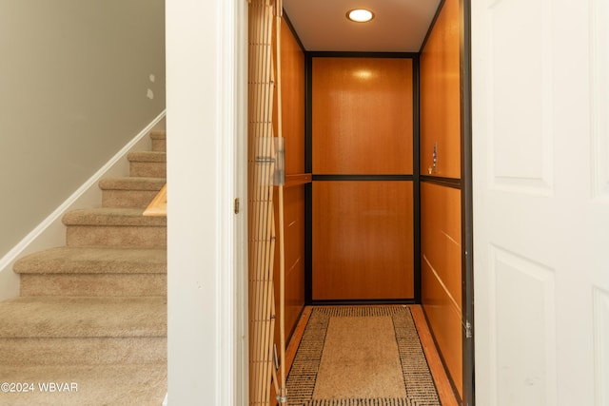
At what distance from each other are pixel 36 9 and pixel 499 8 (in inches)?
93.3

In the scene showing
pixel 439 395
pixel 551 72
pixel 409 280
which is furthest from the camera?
pixel 409 280

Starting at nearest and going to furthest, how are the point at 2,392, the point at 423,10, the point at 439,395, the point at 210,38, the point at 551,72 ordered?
the point at 551,72, the point at 210,38, the point at 2,392, the point at 439,395, the point at 423,10

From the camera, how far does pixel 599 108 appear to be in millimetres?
681

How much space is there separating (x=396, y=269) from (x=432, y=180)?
3.18 feet

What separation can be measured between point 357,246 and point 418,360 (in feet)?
3.62

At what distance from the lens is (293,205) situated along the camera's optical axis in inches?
98.5

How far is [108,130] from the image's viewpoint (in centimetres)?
259

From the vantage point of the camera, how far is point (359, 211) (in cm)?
302

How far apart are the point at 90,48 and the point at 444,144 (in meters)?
2.42

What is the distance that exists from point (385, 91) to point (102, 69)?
217 cm

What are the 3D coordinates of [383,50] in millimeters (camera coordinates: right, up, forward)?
(657, 1258, 2914)

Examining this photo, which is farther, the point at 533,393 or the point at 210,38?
the point at 210,38

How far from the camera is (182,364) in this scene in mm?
1161

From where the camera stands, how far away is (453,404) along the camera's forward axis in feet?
5.48

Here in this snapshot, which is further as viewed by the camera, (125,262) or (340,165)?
(340,165)

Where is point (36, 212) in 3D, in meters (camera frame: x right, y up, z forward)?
(-1.53, -0.05, 2.01)

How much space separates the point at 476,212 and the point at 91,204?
234cm

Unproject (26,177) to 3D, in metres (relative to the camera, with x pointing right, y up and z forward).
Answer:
(-1.53, 0.14, 1.94)

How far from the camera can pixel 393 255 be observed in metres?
3.00

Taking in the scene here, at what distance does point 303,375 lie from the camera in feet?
6.40

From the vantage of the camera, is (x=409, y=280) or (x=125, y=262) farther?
(x=409, y=280)

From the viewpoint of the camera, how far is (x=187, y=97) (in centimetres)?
114
